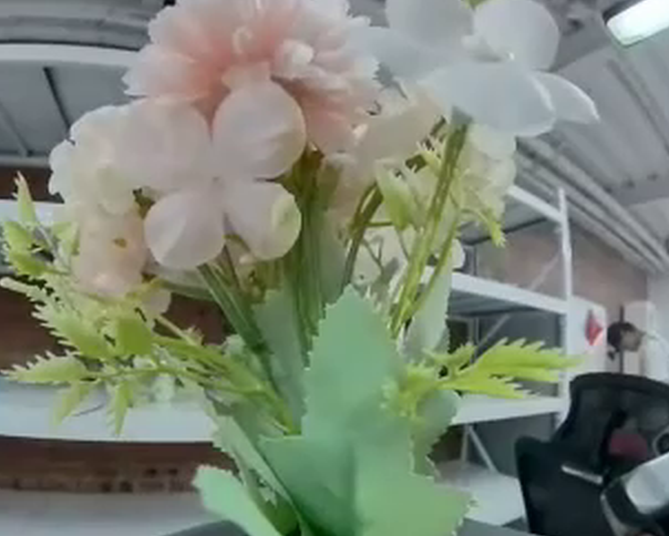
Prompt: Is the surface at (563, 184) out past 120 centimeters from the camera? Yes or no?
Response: Yes

